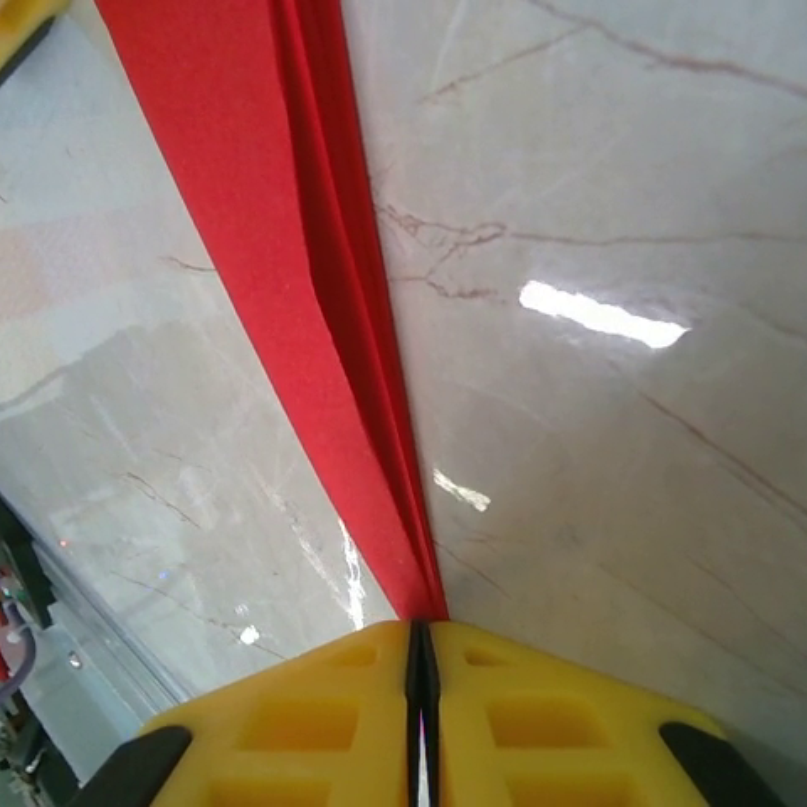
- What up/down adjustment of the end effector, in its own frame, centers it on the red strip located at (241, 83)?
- You'd move 7.2 cm up.
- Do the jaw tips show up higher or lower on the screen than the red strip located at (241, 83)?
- In the camera image, the jaw tips appear lower than the red strip located at (241, 83).
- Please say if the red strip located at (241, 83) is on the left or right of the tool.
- That's left.
